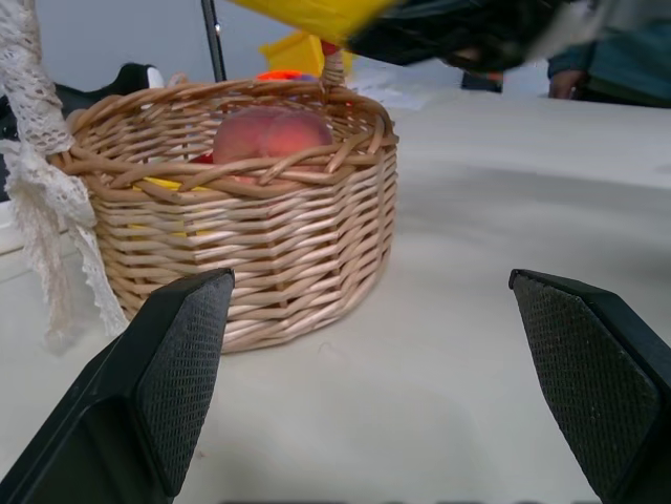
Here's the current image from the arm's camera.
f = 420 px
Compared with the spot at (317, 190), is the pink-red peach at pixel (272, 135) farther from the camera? Yes.
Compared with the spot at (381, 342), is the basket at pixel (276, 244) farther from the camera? No.
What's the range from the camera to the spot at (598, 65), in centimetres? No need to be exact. About 88 centimetres.
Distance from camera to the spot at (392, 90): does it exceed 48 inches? No.
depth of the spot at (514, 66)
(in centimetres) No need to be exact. About 19 centimetres.
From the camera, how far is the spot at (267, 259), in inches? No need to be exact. About 7 inches.
